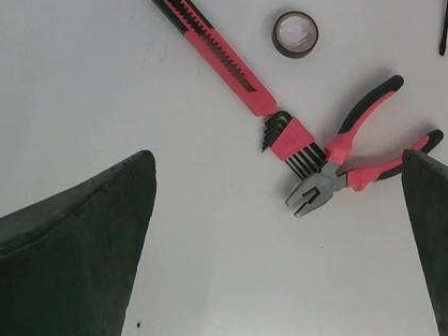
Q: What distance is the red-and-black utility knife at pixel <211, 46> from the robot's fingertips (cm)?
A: 23.5 centimeters
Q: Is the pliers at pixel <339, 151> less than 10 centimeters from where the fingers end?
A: Nope
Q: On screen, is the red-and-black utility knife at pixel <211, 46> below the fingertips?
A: Nope
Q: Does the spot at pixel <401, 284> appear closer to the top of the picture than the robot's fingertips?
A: Nope
